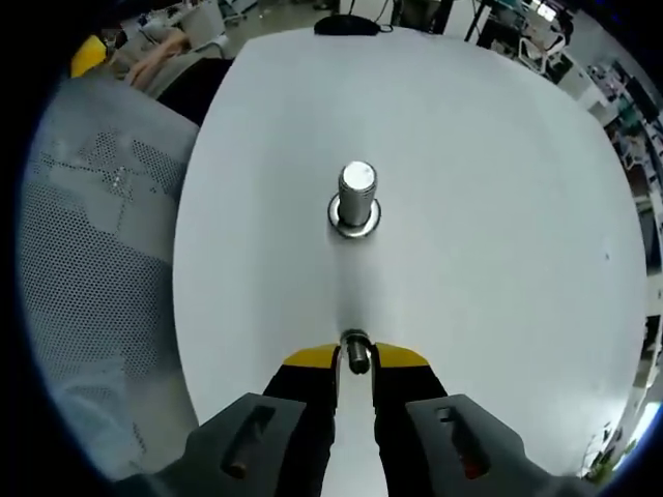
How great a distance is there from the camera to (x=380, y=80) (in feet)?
0.681

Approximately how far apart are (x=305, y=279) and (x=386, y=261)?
6.2 centimetres

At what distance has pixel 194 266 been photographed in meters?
0.160

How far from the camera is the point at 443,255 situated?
0.538 ft

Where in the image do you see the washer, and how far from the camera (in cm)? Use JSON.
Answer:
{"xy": [357, 350], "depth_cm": 11.7}

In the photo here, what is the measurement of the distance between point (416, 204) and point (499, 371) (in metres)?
0.175

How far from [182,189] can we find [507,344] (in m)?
0.353

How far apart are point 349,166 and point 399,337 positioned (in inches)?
4.84

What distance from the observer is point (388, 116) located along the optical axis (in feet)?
0.633

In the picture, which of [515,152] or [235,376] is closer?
[235,376]

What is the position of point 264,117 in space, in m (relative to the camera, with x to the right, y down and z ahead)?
(-0.086, -0.142, 0.193)

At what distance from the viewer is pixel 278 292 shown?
0.516 feet

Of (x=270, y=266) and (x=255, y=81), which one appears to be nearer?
(x=270, y=266)

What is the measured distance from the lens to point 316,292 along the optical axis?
0.517 feet

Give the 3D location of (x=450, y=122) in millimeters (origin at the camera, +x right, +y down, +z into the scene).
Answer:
(117, -142, 195)

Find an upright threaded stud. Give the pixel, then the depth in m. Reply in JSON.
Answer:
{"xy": [356, 194], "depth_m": 0.105}

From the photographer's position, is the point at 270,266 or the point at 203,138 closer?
the point at 270,266

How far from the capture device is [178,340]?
0.478 feet

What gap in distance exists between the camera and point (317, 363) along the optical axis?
84mm
